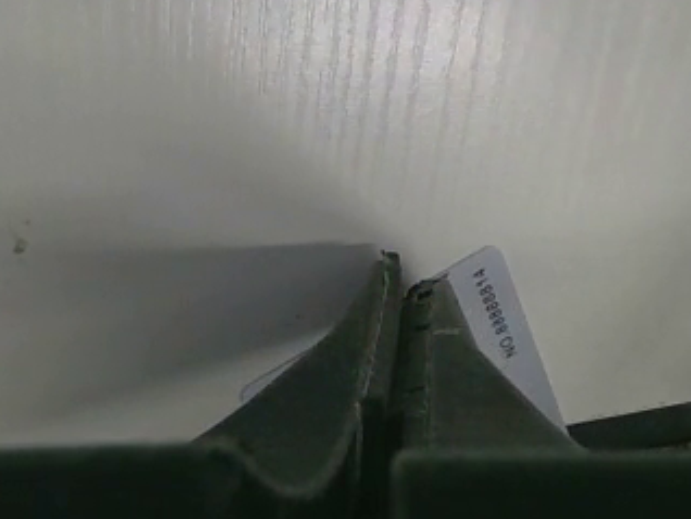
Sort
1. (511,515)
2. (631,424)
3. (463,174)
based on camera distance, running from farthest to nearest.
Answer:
1. (631,424)
2. (463,174)
3. (511,515)

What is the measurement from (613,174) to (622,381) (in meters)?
0.056

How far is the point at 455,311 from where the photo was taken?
0.120 meters

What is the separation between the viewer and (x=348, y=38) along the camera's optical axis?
0.415 feet

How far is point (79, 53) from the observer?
0.116 metres

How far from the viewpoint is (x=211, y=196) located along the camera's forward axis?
5.23 inches

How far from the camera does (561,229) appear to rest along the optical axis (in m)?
0.160

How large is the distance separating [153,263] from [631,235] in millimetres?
93

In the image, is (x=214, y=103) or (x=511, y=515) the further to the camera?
(x=214, y=103)

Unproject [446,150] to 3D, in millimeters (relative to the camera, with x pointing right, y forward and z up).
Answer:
(17, 143, 18)

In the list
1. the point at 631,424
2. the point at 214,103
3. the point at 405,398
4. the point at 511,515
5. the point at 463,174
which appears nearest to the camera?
the point at 511,515

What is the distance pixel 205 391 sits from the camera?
15.1 cm

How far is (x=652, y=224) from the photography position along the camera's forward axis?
0.169 meters

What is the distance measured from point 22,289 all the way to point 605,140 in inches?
3.97

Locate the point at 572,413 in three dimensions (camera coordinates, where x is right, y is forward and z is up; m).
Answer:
(0.051, 0.190, -0.035)

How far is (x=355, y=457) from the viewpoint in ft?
0.249

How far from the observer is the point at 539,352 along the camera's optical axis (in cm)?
17.6

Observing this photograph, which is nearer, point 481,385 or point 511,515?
point 511,515

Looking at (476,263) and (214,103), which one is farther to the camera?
(476,263)

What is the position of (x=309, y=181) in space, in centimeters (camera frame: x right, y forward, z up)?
(-0.5, 13.7, 1.3)

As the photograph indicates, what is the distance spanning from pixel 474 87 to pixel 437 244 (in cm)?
3.0

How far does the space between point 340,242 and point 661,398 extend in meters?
0.101

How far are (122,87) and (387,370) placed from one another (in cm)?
5.5
